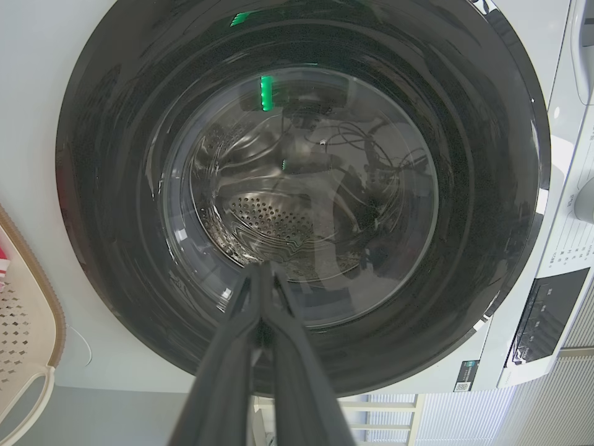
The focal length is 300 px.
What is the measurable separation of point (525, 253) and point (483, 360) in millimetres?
179

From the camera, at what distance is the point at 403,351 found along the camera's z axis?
1.173ft

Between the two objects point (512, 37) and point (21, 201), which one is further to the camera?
point (21, 201)

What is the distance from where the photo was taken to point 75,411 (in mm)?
527

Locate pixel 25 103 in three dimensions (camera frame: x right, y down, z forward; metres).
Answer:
(-0.266, -0.118, 0.267)

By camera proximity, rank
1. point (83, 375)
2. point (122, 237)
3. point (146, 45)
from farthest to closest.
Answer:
point (83, 375) → point (122, 237) → point (146, 45)

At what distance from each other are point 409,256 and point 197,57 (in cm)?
28.8

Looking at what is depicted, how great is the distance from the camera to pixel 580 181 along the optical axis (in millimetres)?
306

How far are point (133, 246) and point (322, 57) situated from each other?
26.0cm

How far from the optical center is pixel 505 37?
0.236 metres

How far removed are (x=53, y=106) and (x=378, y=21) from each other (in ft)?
0.992

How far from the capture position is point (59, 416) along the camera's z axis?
0.493 meters

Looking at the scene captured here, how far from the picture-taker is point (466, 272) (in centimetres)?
32.4

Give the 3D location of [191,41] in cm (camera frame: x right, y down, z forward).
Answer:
(-8.2, -14.2, 22.6)

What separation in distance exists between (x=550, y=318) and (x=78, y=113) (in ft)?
1.821

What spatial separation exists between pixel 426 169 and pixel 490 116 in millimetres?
70

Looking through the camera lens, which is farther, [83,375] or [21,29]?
[83,375]

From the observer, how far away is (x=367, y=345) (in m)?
0.362

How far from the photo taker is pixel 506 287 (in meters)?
0.322

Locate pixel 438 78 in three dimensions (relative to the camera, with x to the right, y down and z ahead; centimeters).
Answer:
(11.4, -11.7, 25.2)

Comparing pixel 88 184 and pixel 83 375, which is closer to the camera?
pixel 88 184

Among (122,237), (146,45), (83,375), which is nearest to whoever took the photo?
(146,45)

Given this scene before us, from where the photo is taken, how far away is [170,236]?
340mm
